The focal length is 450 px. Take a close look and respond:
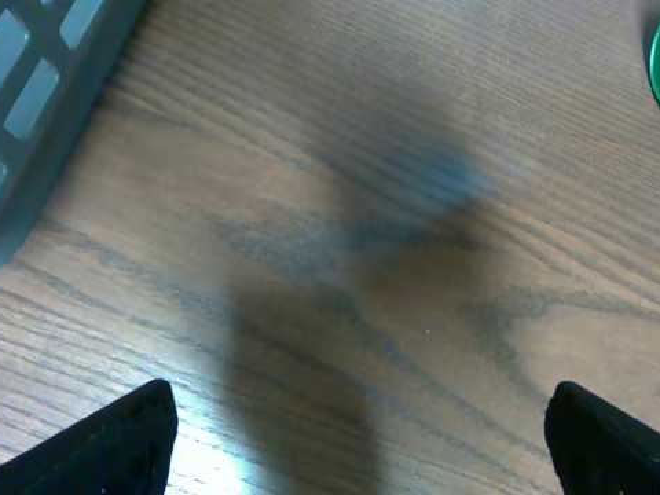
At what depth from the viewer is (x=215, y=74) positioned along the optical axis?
20.7 cm

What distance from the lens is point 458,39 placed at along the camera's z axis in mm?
225

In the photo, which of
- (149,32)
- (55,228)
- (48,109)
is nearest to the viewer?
(48,109)

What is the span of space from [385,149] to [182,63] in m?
0.101

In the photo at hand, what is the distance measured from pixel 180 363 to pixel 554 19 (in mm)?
254

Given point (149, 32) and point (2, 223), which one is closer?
point (2, 223)

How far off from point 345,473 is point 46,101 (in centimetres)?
17.7

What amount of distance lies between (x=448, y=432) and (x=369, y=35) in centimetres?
18.9

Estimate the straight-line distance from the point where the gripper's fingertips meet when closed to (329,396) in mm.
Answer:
92

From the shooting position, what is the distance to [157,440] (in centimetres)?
9.6

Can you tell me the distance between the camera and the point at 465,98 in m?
0.218

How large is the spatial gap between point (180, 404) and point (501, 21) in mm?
241

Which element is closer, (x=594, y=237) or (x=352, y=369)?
(x=352, y=369)

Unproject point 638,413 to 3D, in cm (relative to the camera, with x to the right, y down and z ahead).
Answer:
(14.2, 7.6, 19.4)

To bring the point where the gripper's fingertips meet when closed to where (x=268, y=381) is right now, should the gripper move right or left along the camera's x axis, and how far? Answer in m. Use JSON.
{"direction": "left", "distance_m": 0.029}

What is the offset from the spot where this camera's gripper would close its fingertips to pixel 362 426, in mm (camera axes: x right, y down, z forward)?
(8, 40, 87)

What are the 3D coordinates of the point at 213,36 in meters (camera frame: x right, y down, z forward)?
(-0.054, -0.099, 0.211)

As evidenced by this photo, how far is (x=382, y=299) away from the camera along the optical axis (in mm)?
193

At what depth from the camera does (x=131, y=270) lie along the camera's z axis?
7.33 inches

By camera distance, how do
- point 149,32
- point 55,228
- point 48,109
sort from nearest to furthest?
1. point 48,109
2. point 55,228
3. point 149,32

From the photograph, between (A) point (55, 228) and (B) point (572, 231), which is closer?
(A) point (55, 228)

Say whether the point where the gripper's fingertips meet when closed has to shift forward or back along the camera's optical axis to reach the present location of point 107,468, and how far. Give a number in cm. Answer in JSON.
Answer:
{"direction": "back", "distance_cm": 1.8}

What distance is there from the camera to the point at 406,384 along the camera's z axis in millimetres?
187

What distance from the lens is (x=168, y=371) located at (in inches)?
7.07

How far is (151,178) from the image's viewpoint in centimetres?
19.5

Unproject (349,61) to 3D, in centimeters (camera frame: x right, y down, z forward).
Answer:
(1.0, -9.0, 21.6)
